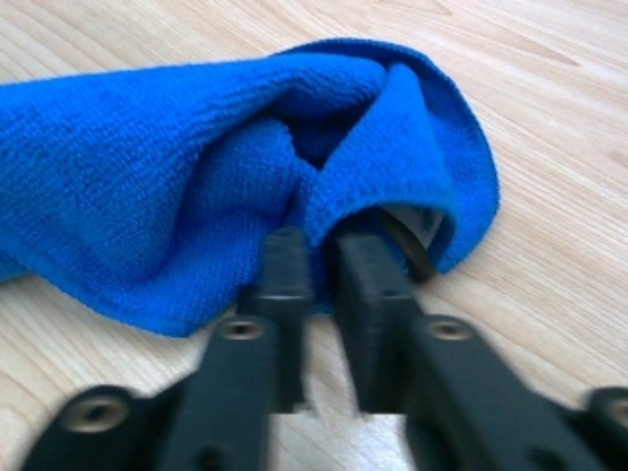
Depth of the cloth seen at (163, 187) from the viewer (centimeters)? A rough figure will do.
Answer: Maybe 9 centimeters.
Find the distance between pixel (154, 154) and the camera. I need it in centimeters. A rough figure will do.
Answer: It's about 9 centimeters away.
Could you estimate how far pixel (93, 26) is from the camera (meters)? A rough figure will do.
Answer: That's 0.23 meters.
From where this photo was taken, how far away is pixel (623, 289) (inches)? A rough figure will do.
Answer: It's 6 inches away.
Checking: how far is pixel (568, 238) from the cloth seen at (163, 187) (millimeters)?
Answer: I'd say 145 millimeters.
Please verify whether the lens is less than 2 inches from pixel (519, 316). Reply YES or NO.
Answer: NO.
